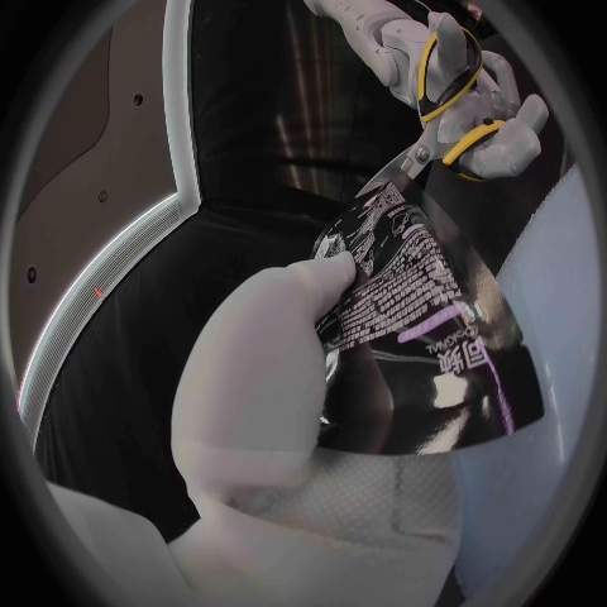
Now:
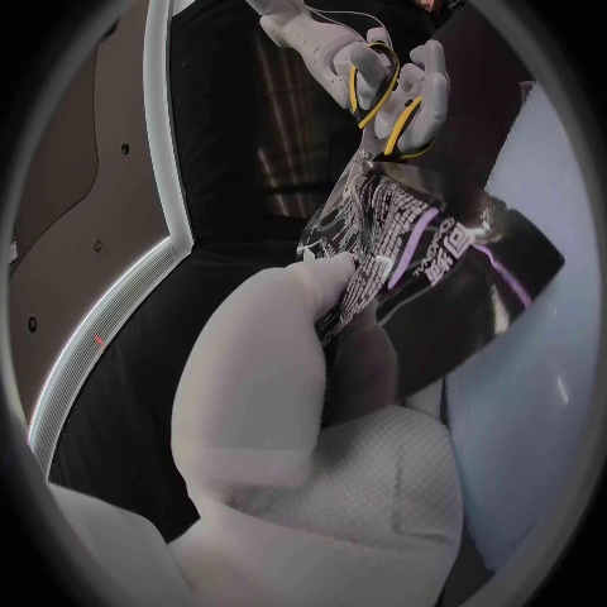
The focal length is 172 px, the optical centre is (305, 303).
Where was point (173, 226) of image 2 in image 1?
[182, 183]
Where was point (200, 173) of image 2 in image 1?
[214, 132]
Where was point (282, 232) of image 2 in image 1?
[293, 205]
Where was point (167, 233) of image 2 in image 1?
[174, 189]
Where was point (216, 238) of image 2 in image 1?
[225, 200]
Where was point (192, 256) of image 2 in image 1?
[199, 215]
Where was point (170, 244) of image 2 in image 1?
[176, 201]
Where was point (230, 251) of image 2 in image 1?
[238, 215]
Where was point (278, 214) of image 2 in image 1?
[291, 185]
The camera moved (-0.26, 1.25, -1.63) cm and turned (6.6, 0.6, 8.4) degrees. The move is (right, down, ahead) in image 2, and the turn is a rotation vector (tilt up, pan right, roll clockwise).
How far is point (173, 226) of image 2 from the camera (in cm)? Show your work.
Same point in image 1: (182, 183)
Lens distortion: too large to triangulate
Depth ~ 105.7 cm
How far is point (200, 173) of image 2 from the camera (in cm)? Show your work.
Same point in image 1: (214, 132)
Lens distortion: too large to triangulate
Depth ~ 95.5 cm
